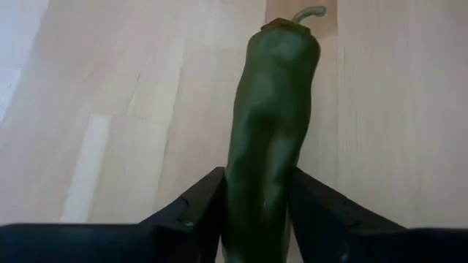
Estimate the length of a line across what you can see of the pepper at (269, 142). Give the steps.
Physical size ~ 2.8 cm
Edge pixels: (231, 136), (300, 147)
Size in pixels = sqrt((300 - 231)**2 + (147 - 136)**2) = 70 px
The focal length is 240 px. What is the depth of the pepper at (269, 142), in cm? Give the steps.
Distance = focal length * physical size / size in pixels = 240 * 2.8 / 70 = 9.6 cm
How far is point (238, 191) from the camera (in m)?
0.089
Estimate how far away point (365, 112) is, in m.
0.137
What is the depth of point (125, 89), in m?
0.136
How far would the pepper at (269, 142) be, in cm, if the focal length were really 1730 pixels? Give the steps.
Distance = focal length * physical size / size in pixels = 1730 * 2.8 / 70 = 69.2 cm
